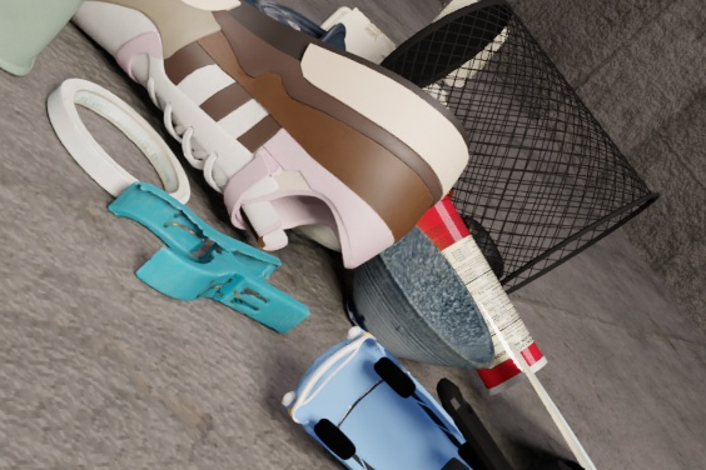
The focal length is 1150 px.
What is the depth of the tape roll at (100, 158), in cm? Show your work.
Edges: (64, 81), (186, 203)
Actual size ~ 9.7 cm
Size in the image = sqrt((186 - 64)**2 + (203 - 81)**2) = 173 px
Depth = focal length * actual size / size in the image = 1150 * 9.7 / 173 = 64.5 cm
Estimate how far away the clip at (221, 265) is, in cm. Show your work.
Edges: (108, 205), (302, 321)
Actual size ~ 12.4 cm
Size in the image = sqrt((302 - 108)**2 + (321 - 205)**2) = 226 px
Depth = focal length * actual size / size in the image = 1150 * 12.4 / 226 = 63.1 cm
